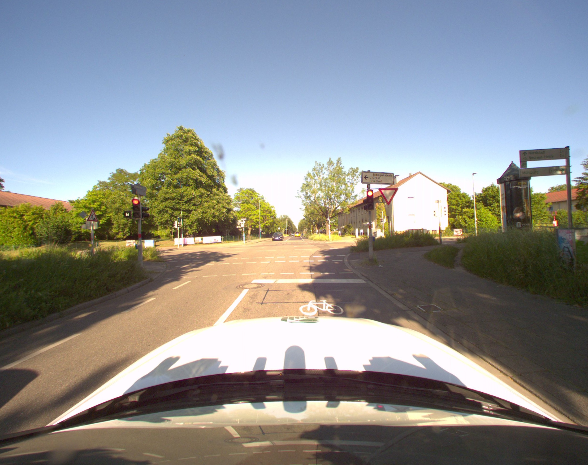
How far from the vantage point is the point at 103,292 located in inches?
233

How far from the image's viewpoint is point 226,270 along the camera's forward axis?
30.5 ft

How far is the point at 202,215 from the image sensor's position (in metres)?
29.4

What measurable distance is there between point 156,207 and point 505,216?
35.9m

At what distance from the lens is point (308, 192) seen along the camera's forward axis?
3882cm

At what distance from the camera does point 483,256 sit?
6.61 m

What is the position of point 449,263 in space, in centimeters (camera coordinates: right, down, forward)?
(545, 105, 800)

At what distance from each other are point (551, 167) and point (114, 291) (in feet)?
36.7

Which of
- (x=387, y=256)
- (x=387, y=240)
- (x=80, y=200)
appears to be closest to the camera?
(x=387, y=256)

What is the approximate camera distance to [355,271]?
27.3ft

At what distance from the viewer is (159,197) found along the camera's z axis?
28294 mm

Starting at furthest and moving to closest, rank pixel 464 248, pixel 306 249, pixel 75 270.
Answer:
pixel 306 249
pixel 464 248
pixel 75 270

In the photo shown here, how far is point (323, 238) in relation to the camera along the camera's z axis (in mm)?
33563

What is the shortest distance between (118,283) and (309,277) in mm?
5493

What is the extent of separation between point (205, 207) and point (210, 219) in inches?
85.2

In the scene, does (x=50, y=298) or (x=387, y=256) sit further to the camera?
(x=387, y=256)

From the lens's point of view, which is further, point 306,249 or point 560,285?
point 306,249

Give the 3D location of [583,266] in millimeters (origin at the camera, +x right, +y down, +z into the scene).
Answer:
(5796, 672, 4540)

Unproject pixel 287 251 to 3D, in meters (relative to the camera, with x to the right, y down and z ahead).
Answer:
(-0.47, 1.37, 16.45)

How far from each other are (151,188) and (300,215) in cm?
5000

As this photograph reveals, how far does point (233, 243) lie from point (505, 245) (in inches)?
1185

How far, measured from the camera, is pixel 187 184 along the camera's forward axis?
108 feet

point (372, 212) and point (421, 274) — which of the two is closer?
point (421, 274)
